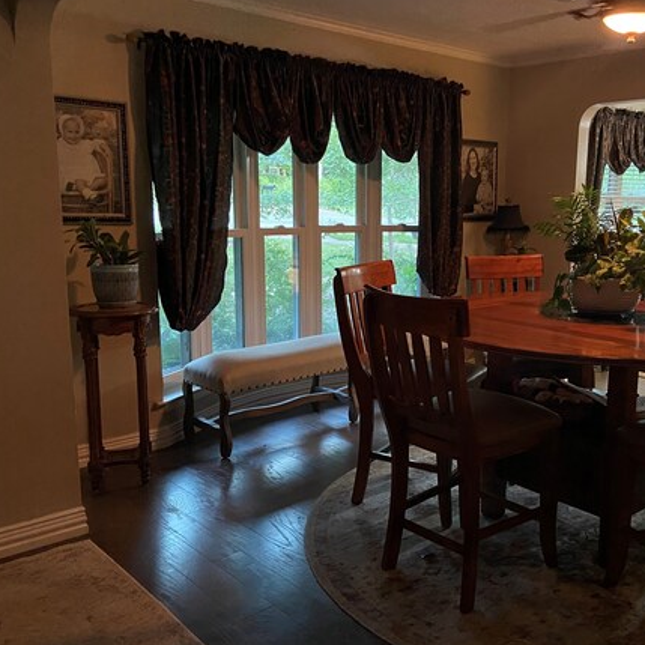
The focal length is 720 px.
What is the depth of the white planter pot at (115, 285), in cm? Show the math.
Opposite edges: (91, 285), (139, 285)
Real size ≈ 20.3 cm
Size in pixels = 139 - 91 = 48 px
Depth = focal length × real size / size in pixels = 720 × 20.3 / 48 = 304.5 cm
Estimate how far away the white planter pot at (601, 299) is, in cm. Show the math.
Opposite edges: (570, 295), (639, 301)
Real size ≈ 27.1 cm
Size in pixels = √((639 - 570)² + (301 - 295)²) = 69 px
Depth = focal length × real size / size in pixels = 720 × 27.1 / 69 = 282.8 cm
